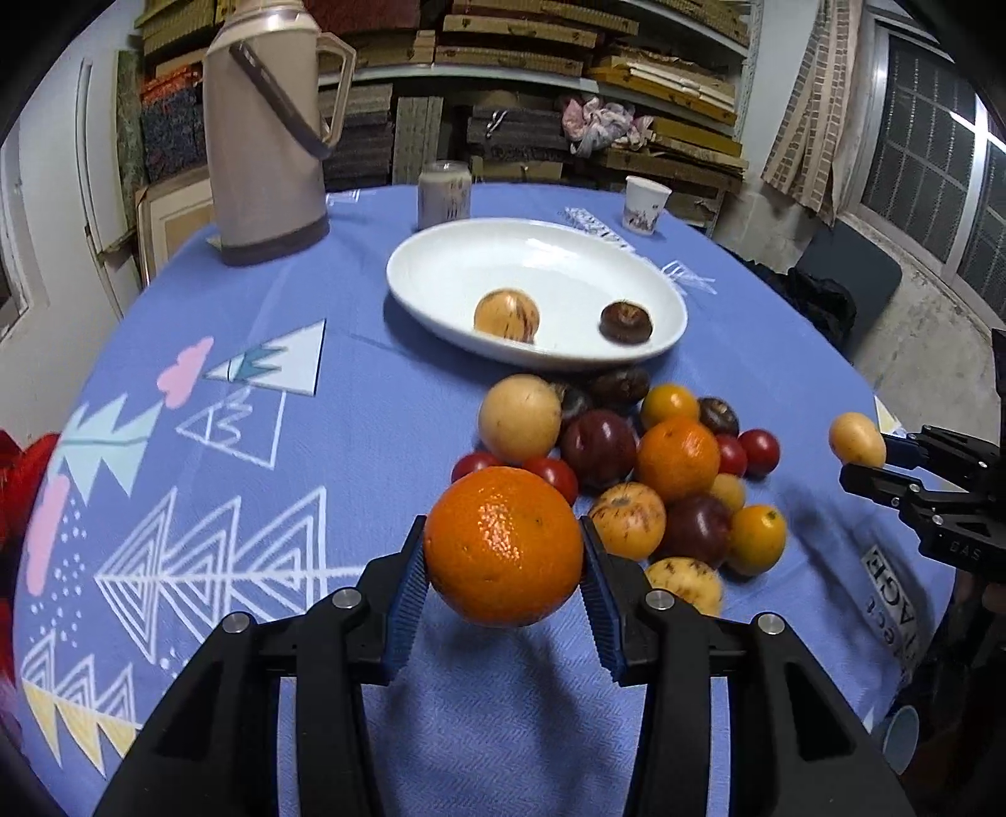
- If this photo were mirrored top-to-bottom, would the orange located at <501, 537> appear on the right or left of the beige thermos jug?
- right
- Seen through the front of a slide of this image, which side holds the beige thermos jug, right or left?
- left
